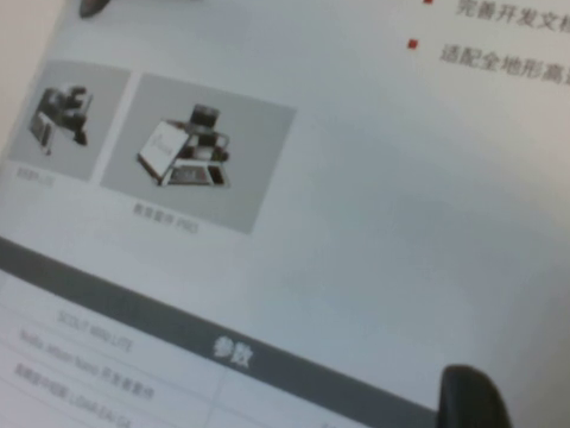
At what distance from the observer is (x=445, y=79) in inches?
5.54

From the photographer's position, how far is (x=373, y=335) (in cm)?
13.5

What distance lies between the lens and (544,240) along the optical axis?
128 millimetres

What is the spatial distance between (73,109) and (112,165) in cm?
2.1

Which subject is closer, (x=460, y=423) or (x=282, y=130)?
(x=460, y=423)

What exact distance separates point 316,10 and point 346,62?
0.015 metres

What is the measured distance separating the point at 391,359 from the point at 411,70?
5.7 centimetres

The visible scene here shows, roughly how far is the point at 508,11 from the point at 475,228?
0.043 metres

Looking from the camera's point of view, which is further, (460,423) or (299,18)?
(299,18)

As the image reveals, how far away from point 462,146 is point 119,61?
86 millimetres

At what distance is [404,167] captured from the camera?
140 millimetres

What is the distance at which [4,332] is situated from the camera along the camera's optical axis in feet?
0.562

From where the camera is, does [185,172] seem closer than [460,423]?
No

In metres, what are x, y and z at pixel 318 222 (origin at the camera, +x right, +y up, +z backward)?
(0.007, -0.002, -0.144)

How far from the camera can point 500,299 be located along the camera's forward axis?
0.129 meters

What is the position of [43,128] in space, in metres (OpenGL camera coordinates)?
(-0.060, 0.021, -0.182)

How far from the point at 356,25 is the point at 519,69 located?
0.114 feet

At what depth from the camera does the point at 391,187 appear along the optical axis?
5.50 inches

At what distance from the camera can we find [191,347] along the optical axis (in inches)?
5.85

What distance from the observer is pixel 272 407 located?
0.457 ft

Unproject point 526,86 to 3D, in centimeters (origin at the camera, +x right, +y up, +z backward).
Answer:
(4.5, 2.4, -13.5)
